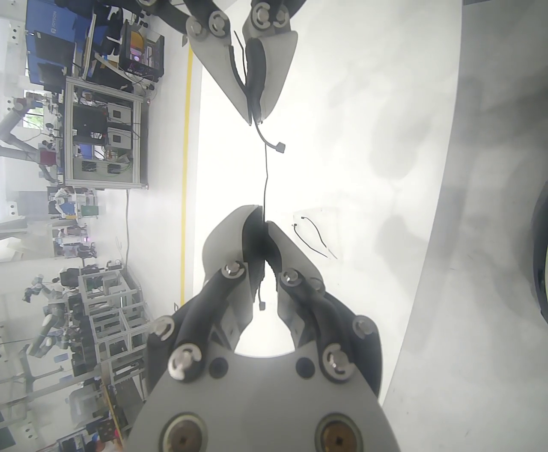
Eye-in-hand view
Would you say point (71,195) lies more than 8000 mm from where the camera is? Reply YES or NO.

NO.

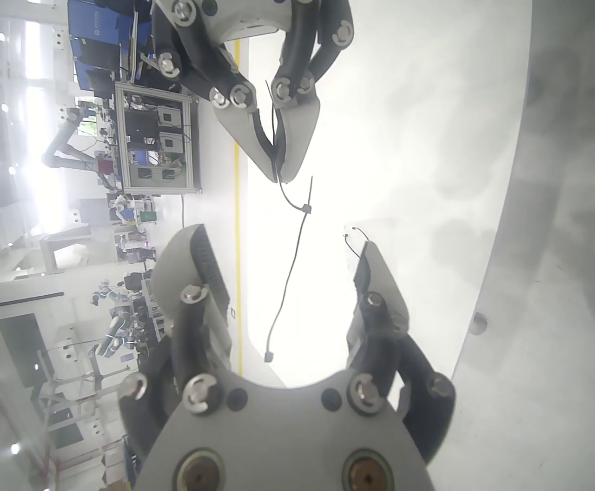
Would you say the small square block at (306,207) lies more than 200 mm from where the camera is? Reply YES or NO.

YES.

